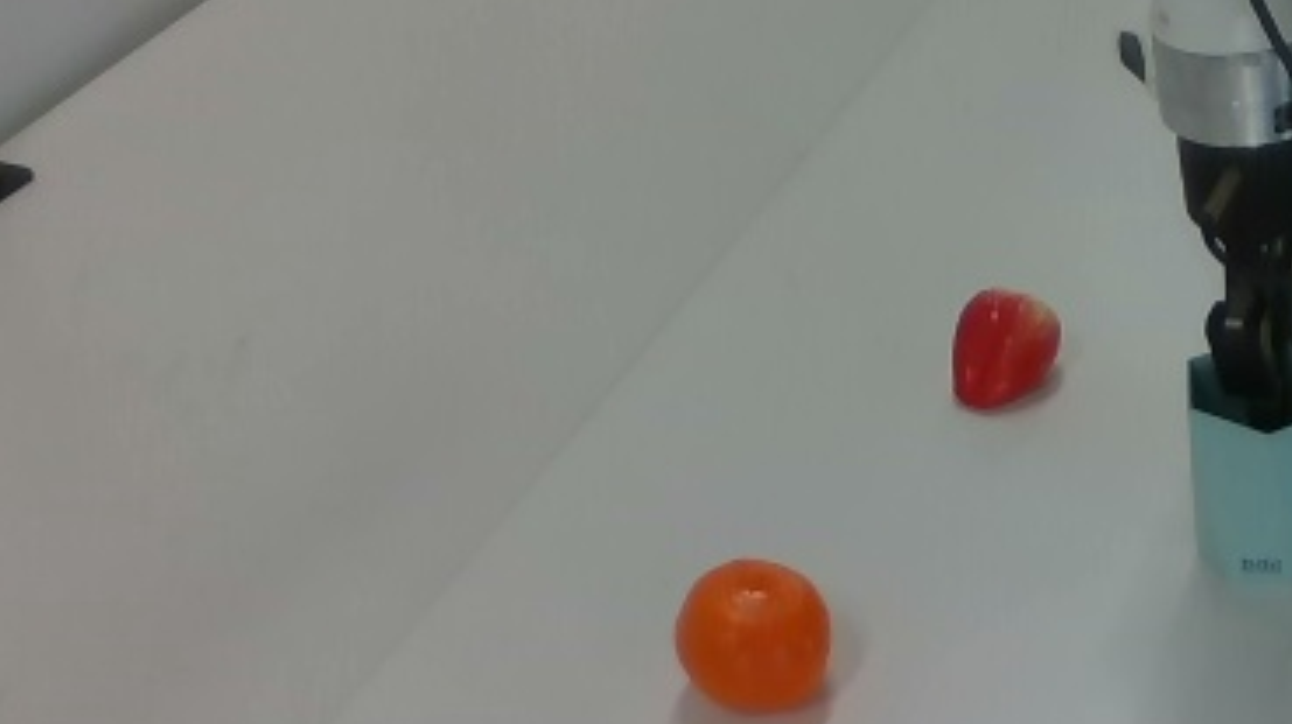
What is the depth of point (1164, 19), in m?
0.95
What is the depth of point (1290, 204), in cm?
99.0
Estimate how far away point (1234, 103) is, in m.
0.95
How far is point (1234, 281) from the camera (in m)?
1.02
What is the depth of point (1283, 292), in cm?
103.1
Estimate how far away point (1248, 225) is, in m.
1.00
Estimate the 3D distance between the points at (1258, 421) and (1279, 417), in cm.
1.1
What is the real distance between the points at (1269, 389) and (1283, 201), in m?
0.10
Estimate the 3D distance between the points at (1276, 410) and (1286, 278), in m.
0.07
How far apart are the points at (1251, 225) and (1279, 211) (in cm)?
1.5
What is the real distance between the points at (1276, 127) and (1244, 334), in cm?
10.1
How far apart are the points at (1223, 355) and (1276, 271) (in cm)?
4.8
